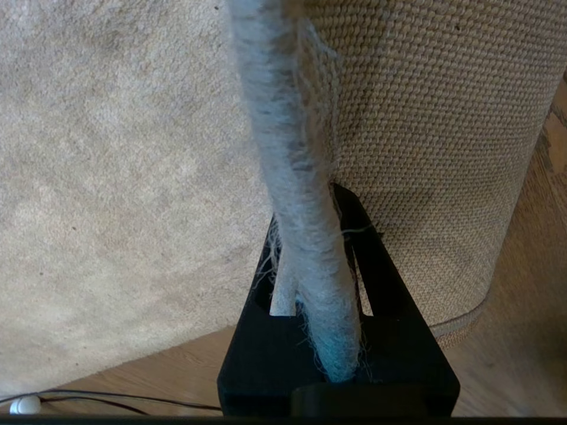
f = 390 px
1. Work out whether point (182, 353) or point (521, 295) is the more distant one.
point (182, 353)
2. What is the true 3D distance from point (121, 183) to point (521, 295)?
44.3 cm
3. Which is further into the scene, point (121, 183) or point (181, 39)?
point (121, 183)
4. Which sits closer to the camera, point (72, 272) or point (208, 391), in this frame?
point (72, 272)
